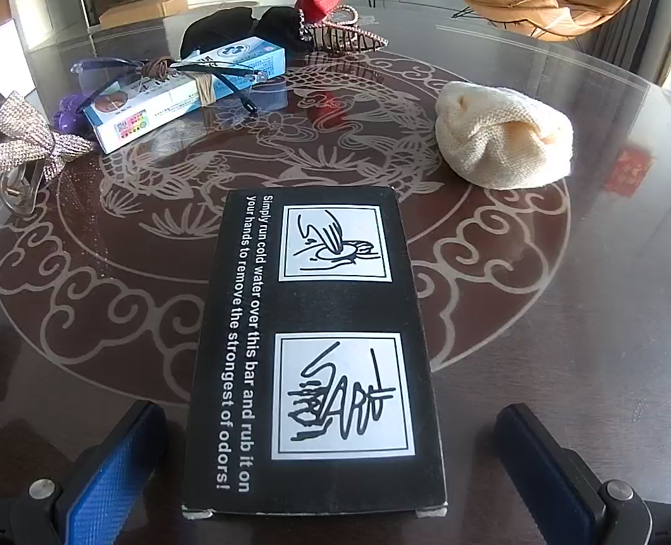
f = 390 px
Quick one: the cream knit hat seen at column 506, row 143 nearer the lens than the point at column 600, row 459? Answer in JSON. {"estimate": false}
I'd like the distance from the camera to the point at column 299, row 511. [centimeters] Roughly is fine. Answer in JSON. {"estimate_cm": 8}
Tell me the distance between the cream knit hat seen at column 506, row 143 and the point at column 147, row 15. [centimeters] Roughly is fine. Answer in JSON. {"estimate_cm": 302}
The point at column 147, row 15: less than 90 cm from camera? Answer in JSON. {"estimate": false}
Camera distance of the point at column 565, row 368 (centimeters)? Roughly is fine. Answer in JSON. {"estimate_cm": 13}
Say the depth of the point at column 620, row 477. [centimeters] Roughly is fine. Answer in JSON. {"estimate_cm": 10}
